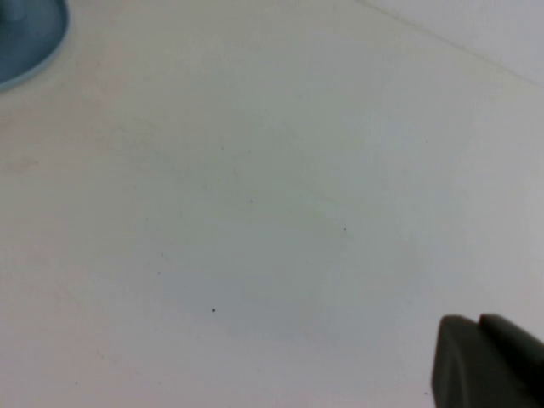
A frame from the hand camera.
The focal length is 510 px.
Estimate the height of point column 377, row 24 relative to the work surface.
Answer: 0 millimetres.
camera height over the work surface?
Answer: 287 millimetres.
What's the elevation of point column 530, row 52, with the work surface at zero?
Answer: 24 millimetres.
